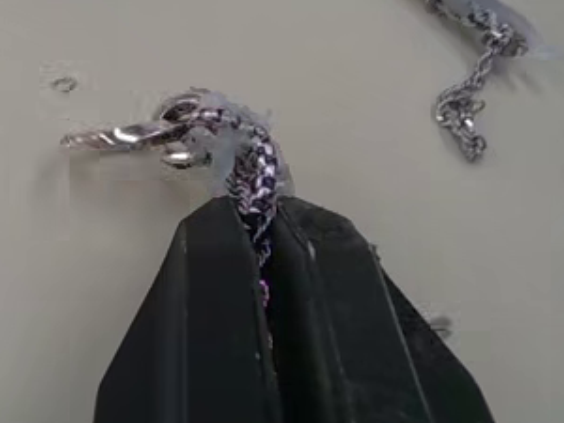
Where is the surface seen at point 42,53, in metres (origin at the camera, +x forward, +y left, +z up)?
(0.123, 0.041, 0.027)

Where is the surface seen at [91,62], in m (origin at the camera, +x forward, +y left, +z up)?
(0.125, 0.033, 0.026)

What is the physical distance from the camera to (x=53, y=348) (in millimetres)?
95

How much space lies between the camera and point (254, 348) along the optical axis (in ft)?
0.218

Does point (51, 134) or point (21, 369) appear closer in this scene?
point (21, 369)

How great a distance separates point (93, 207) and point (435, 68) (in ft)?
0.234

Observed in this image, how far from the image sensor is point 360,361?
0.221 feet

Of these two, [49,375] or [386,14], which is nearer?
[49,375]

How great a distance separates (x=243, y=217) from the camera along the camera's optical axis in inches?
3.65

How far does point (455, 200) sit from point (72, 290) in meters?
0.063

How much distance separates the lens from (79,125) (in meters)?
0.117

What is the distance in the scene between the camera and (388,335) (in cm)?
7.1

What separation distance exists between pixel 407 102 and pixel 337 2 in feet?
0.091

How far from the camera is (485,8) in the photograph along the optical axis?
0.482 feet

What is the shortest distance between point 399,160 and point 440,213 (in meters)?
0.011

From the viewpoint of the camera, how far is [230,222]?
87mm

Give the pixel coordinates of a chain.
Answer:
(258,175)

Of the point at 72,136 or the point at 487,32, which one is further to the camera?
the point at 487,32
